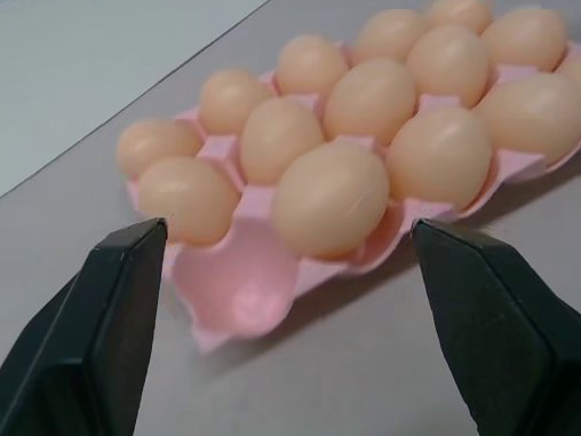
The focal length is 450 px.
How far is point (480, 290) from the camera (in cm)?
7.6
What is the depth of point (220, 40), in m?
0.36
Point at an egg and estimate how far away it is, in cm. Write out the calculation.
Pixel: (331, 199)
Edge pixels: (287, 245), (372, 154)
Size in pixels = √((372 - 287)² + (245 - 154)²) = 125 px
Actual size ≈ 4.6 cm
Distance from the camera = focal length × actual size / size in pixels = 450 × 4.6 / 125 = 16.6 cm
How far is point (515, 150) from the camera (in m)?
0.17
